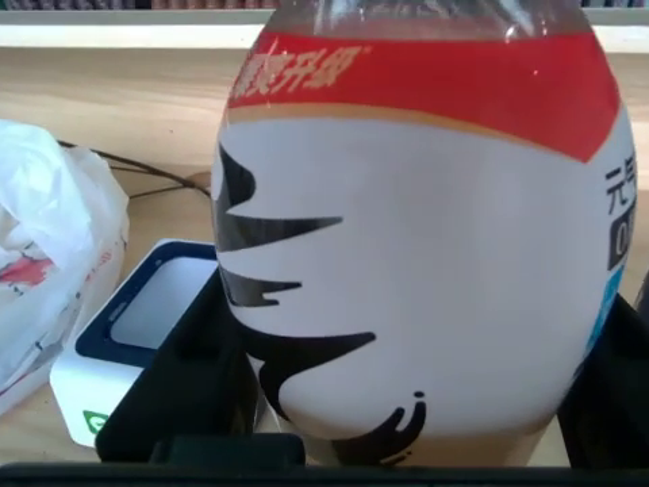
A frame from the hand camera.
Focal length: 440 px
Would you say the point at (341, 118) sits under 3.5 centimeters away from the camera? No.
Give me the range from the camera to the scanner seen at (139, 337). Approx. 24.8 centimeters.
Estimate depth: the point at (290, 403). Approx. 8.0 centimeters.
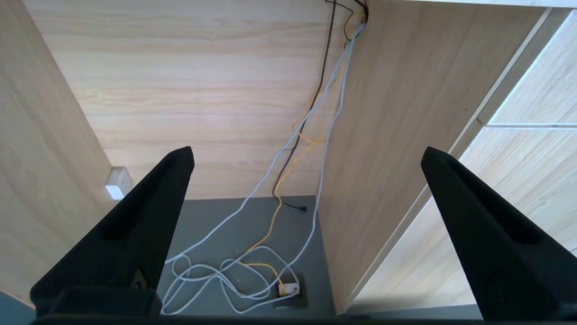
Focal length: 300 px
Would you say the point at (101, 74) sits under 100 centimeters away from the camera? Yes.
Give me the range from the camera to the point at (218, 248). Approx. 103.6 centimeters.
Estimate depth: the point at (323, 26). Approx. 71.3 centimeters.
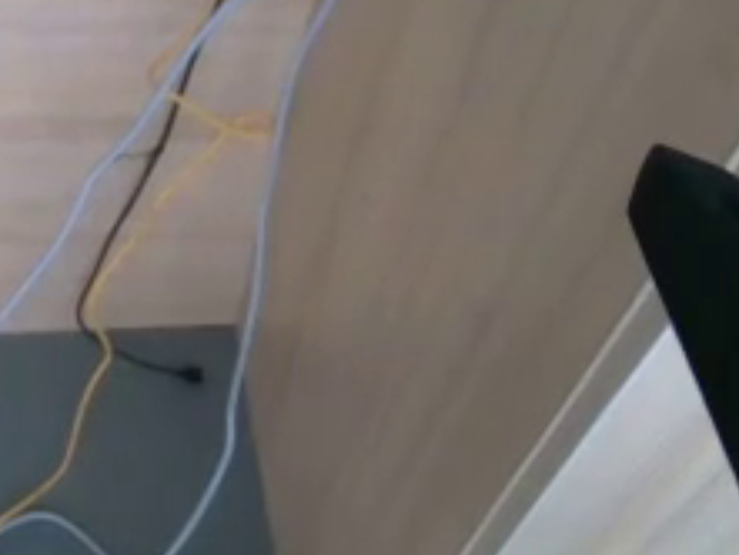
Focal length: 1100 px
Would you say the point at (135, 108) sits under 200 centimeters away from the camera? Yes.
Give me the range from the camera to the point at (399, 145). Approx. 73.8 centimeters.
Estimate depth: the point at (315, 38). Approx. 89.0 centimeters.
